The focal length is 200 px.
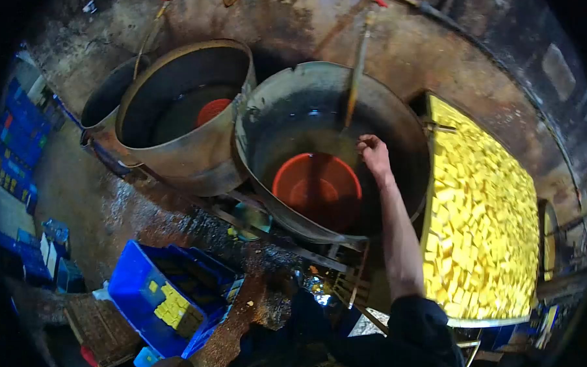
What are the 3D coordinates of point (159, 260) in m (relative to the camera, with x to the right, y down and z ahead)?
(-0.558, 0.321, 0.650)

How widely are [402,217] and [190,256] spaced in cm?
90.4

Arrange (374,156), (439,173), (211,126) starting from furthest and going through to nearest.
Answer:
(439,173) > (211,126) > (374,156)

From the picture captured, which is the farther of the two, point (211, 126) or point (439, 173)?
point (439, 173)

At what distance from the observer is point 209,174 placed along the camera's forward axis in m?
0.691

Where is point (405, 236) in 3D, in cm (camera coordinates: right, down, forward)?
(21.7, 10.3, 33.7)

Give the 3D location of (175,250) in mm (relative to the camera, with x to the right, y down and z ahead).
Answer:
(-581, 329, 822)

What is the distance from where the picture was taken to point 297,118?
2.776ft

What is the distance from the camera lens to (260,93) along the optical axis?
0.601 meters

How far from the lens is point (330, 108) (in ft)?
2.764

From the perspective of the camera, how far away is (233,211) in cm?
133.6

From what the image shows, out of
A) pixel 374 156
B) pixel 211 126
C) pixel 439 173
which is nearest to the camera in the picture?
pixel 374 156

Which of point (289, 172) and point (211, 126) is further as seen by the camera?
point (289, 172)

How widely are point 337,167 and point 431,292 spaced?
55.7 cm

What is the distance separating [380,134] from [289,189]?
0.477 m

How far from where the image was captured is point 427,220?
551mm

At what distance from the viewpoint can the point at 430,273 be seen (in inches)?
18.78

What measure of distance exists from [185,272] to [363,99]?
1.003 metres

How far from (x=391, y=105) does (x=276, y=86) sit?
1.378 feet

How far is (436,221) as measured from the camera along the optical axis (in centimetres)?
54.7

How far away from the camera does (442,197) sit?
58.7 centimetres

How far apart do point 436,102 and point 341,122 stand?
51.3 cm
